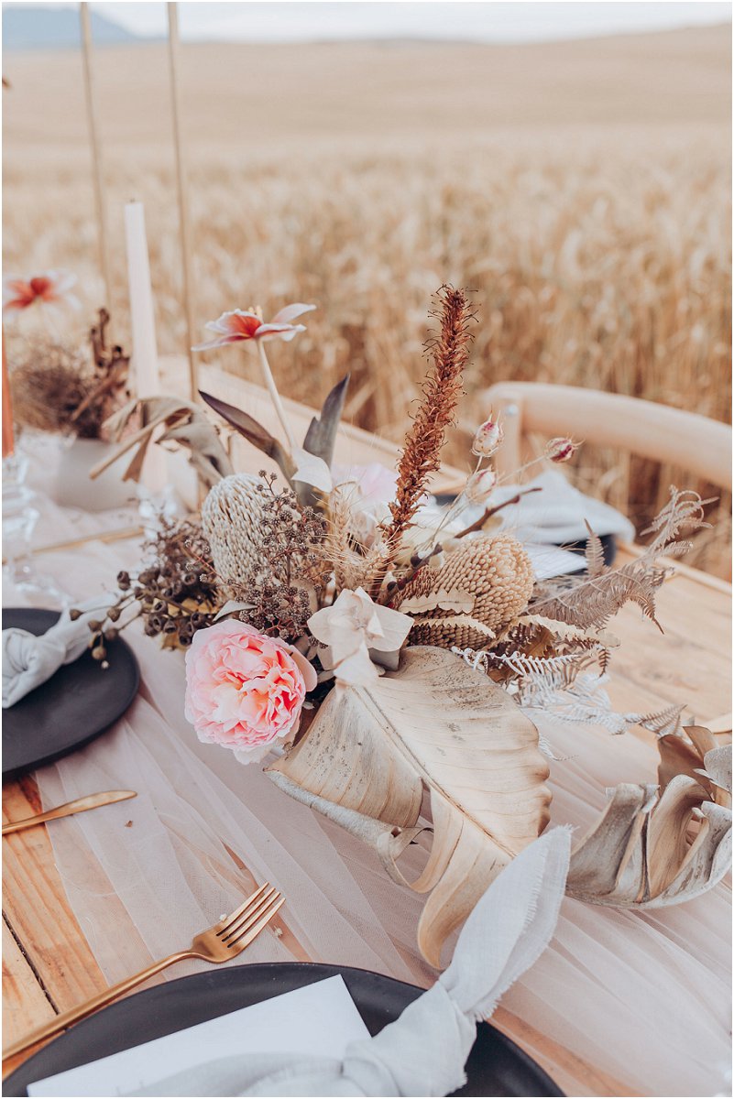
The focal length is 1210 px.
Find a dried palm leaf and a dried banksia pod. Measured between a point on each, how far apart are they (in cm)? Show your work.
Dried palm leaf: pixel (435, 758), depth ≈ 72.9 cm
Dried banksia pod: pixel (469, 593), depth ≈ 78.7 cm
Difference across the image ≈ 10.0 cm
Depth difference = 78.7 − 72.9 = 5.8 cm
Distance = √(difference across the image² + depth difference²) = √(10.0² + 5.8²) = 11.6 cm
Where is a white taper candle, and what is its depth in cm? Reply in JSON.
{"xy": [143, 330], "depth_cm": 114.1}
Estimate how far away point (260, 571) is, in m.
0.797
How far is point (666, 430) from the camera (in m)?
1.364
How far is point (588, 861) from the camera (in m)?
0.719
